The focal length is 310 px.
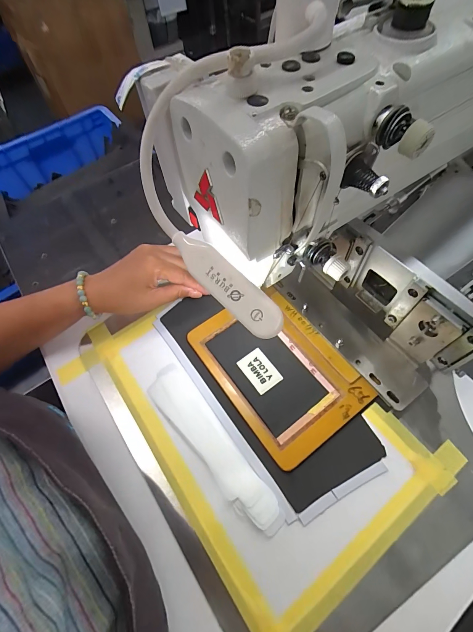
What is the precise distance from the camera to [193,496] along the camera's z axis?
30.6 cm

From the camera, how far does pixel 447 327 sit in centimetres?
28.6

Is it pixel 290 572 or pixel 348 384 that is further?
pixel 348 384

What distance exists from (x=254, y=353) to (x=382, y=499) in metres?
0.196

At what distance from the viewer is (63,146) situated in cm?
83.3

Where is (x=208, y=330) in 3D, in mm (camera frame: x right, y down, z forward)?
(-36, 18, 391)

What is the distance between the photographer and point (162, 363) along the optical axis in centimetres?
37.8

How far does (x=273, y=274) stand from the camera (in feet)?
0.985

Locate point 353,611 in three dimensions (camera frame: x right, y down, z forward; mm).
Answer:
(100, 252, 260)

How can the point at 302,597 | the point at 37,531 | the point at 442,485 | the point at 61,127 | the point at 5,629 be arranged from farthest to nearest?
the point at 61,127, the point at 442,485, the point at 302,597, the point at 37,531, the point at 5,629

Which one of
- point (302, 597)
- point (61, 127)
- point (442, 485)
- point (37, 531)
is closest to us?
point (37, 531)

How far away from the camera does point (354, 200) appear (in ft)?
0.872

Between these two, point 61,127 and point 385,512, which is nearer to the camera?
point 385,512

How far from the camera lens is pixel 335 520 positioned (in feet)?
0.956

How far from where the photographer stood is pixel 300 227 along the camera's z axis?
0.247 meters

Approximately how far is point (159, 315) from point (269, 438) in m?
0.208

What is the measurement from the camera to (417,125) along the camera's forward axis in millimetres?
184

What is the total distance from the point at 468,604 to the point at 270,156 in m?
0.387

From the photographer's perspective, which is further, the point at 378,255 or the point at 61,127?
the point at 61,127

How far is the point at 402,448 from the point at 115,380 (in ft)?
1.095

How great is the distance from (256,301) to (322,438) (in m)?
0.188

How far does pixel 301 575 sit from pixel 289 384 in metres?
0.174

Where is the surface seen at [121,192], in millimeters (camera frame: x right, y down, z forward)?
(-190, -205, 506)
